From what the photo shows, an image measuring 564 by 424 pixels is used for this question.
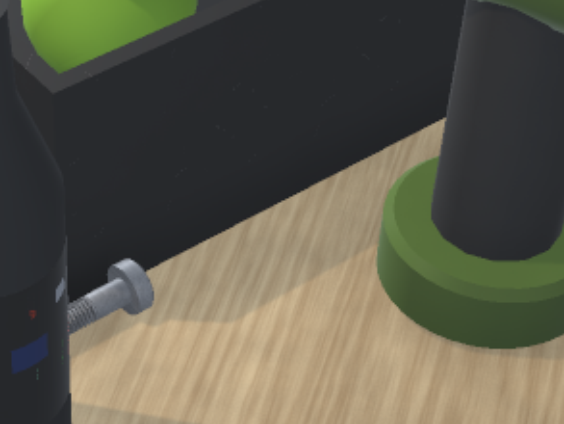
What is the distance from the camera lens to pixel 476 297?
677mm

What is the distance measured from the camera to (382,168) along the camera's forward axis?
777 mm

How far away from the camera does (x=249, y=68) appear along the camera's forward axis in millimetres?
685

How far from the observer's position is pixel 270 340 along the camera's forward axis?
27.35 inches
